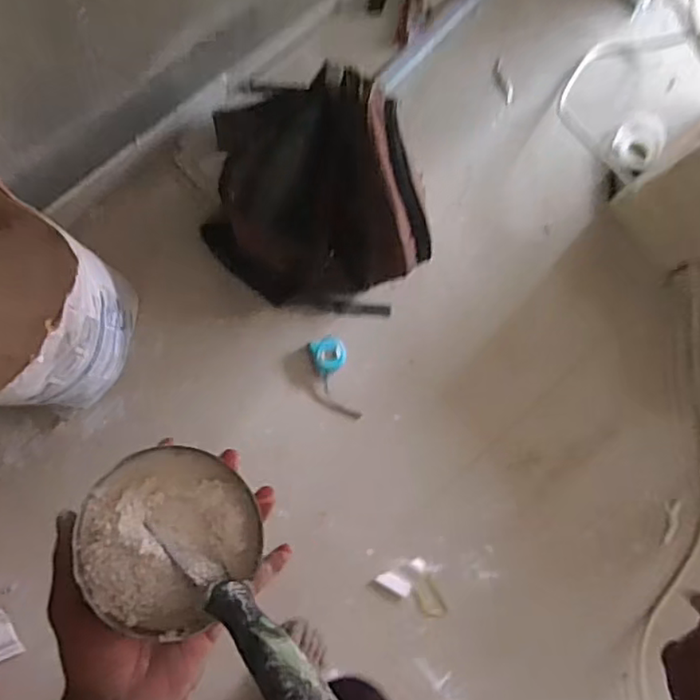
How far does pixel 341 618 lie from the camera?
1202mm

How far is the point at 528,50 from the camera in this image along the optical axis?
4.907ft

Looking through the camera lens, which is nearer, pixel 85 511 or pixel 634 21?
pixel 85 511

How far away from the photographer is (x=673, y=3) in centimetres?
164.7

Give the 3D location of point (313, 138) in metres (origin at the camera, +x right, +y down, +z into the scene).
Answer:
(-0.062, -0.342, 1.028)

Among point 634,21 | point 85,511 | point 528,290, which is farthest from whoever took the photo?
point 634,21

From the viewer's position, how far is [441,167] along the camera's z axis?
1433 mm

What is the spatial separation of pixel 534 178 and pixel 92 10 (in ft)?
3.301

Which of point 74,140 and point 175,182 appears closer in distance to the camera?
point 74,140

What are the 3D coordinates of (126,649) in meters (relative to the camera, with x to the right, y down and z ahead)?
(-0.136, 0.182, 0.361)

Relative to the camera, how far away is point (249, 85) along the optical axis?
1277mm

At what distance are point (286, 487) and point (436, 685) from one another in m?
0.504

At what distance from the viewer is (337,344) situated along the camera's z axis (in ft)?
4.115

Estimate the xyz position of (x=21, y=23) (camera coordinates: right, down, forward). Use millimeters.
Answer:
(-378, -373, 701)

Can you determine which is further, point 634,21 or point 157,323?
point 634,21

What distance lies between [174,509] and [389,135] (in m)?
0.780

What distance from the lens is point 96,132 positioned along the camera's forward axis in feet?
3.392

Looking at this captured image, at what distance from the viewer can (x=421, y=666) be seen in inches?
48.82

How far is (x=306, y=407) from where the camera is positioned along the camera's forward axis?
1.228 m

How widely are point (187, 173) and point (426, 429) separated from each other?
713 millimetres

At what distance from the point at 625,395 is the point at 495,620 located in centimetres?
61.0

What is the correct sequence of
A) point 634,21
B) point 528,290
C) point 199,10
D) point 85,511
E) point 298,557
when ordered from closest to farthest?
1. point 85,511
2. point 199,10
3. point 298,557
4. point 528,290
5. point 634,21

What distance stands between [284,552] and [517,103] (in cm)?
133.6
